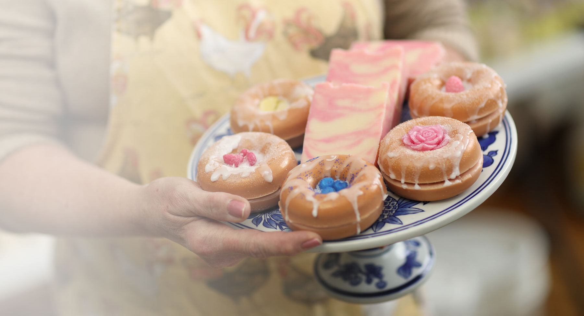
Would you say the donut soap with pink rose located at <430, 158> is wider than 20 cm?
No.
Estimate how far the donut soap with pink rose located at <430, 158> lies from the pedestal base of cake stand located at <376, 271> in the physical scene. (in centimetres) Leave out the unit.
14.4
What's the overall length of the blue and white porcelain plate in centimetres? Leave out the unit.
22.8
Depth of the pedestal base of cake stand from the viewer in centimetres? Leave out the unit.
52.6
